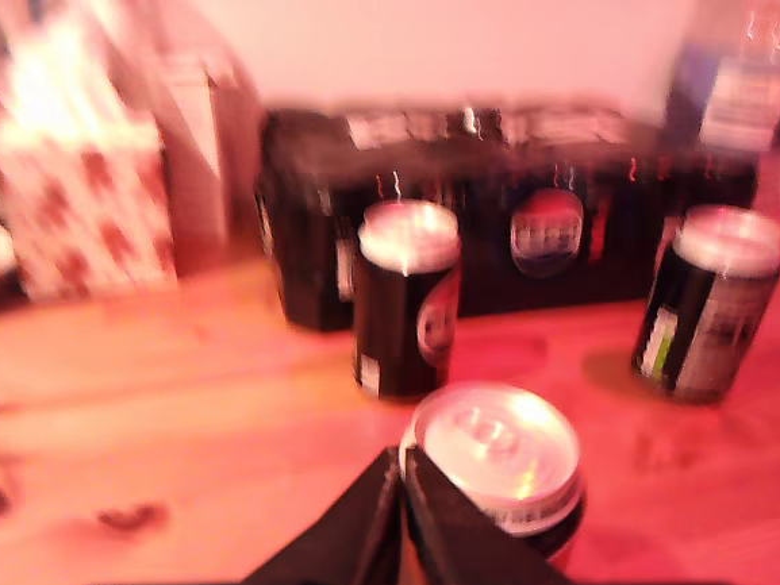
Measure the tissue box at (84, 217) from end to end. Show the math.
True size ≈ 12.2 cm
Edges: (75, 136), (93, 293)
Size in pixels = √((93 − 75)² + (293 − 136)²) = 158 px
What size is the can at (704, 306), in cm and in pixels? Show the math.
True size ≈ 12.4 cm
Edges: (669, 392), (744, 210)
Size in pixels = √((744 − 669)² + (392 − 210)²) = 197 px
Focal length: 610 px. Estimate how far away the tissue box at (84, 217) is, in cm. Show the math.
Distance from the camera = focal length × true size / size in pixels = 610 × 12.2 / 158 = 47.1 cm
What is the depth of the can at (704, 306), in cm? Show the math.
Distance from the camera = focal length × true size / size in pixels = 610 × 12.4 / 197 = 38.4 cm
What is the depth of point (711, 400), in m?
0.411
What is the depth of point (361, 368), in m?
0.395
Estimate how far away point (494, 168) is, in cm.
43.9
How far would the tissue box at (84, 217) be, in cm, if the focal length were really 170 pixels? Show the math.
Distance from the camera = focal length × true size / size in pixels = 170 × 12.2 / 158 = 13.1 cm
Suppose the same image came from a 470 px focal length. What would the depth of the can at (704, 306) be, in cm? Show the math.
Distance from the camera = focal length × true size / size in pixels = 470 × 12.4 / 197 = 29.6 cm
